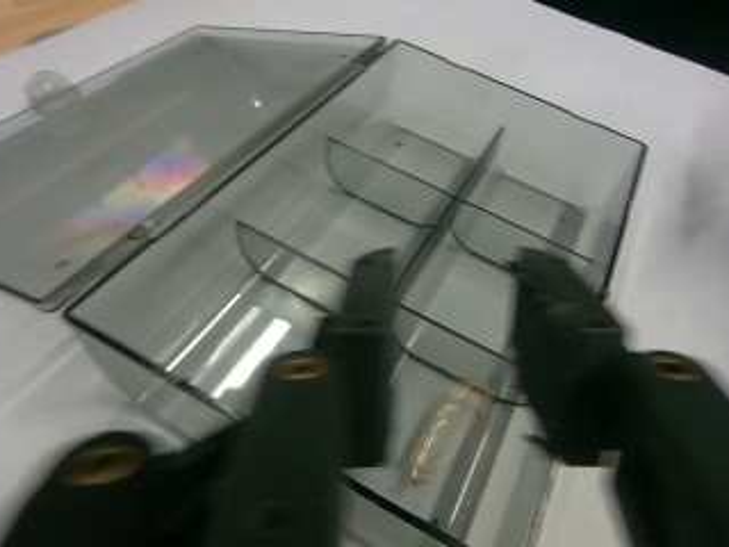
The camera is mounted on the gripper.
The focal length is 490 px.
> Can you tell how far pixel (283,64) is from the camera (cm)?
25.2
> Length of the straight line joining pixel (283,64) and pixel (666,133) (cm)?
22.8
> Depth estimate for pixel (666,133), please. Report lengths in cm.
28.5
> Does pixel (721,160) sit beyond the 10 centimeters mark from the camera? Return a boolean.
True
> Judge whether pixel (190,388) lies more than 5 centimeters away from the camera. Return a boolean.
True
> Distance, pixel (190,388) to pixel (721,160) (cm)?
31.2
